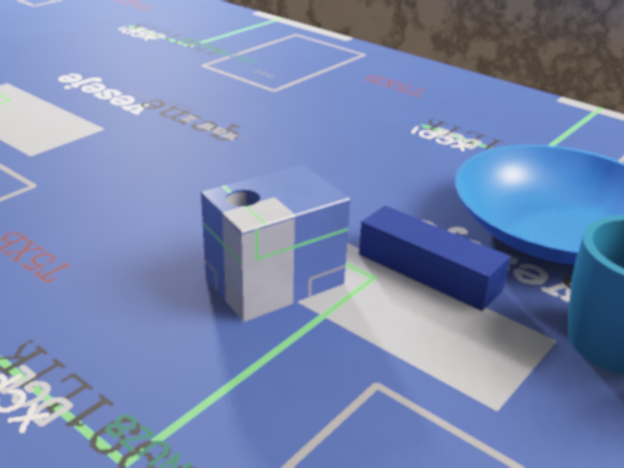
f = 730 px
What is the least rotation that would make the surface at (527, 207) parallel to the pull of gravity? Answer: 90 degrees
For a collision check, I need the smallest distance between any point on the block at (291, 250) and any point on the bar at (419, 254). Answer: 2cm
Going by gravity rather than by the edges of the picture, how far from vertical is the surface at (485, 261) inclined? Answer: 90 degrees
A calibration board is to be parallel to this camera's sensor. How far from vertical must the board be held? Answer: 33 degrees
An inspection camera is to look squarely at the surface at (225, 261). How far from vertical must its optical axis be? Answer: 90 degrees
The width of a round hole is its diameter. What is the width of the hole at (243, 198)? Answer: 2cm
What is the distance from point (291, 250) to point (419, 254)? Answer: 7cm
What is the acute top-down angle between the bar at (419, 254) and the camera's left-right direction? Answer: 39 degrees
